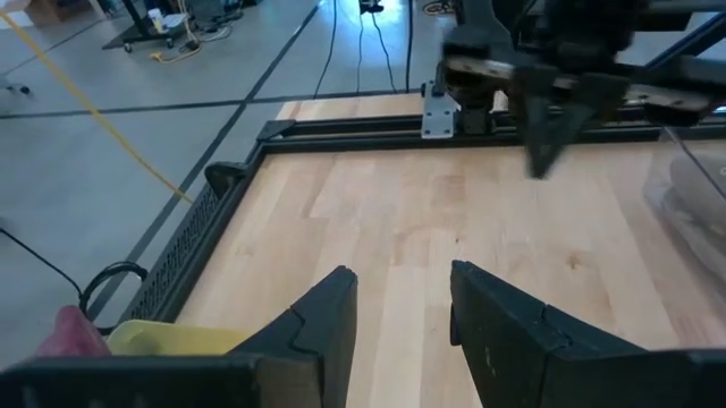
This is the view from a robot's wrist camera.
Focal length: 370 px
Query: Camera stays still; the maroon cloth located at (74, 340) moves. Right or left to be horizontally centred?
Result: right
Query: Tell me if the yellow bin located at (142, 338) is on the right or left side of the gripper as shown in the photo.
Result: left
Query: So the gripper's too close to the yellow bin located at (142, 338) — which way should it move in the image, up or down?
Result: up
